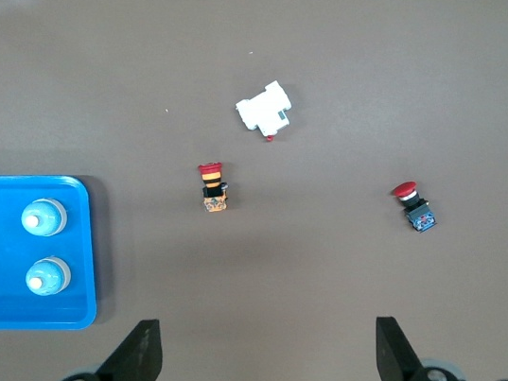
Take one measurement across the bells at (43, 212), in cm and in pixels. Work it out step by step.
Physical size: about 6.0 cm
Edge pixels: (43, 199), (43, 235)
Size in pixels = 235 - 199 = 36 px
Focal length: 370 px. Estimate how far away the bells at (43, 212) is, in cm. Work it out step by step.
Distance from the camera = focal length * physical size / size in pixels = 370 * 6.0 / 36 = 61.7 cm
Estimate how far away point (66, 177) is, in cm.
58.2
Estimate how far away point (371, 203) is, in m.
0.609
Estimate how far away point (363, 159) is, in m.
0.601
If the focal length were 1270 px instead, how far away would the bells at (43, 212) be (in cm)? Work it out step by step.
Distance from the camera = focal length * physical size / size in pixels = 1270 * 6.0 / 36 = 211.7 cm
